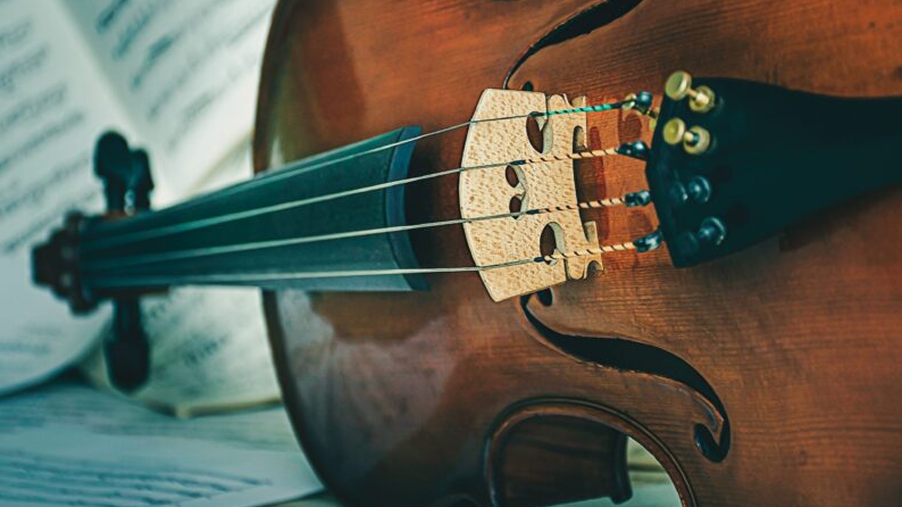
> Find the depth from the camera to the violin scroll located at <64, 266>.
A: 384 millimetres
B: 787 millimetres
A
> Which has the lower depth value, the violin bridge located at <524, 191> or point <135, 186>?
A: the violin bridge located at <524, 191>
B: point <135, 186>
A
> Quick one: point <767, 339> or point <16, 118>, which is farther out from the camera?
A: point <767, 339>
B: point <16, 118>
B
